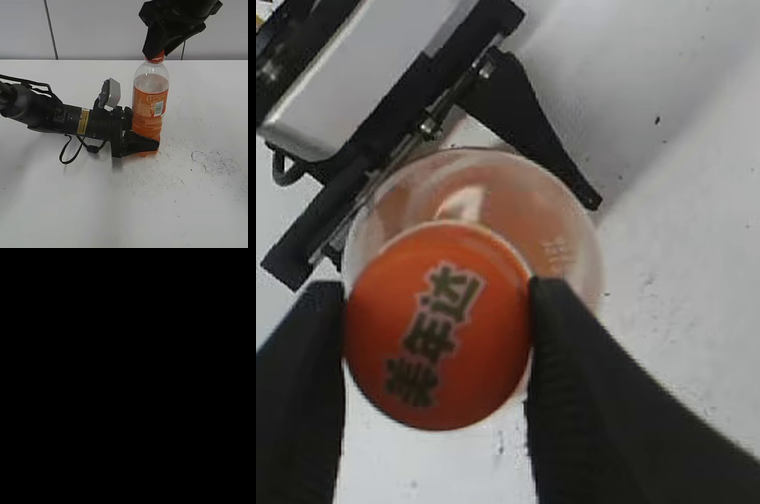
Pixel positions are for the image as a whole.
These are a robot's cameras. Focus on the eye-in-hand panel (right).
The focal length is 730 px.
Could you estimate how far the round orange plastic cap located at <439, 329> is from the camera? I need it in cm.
10.4 centimetres.
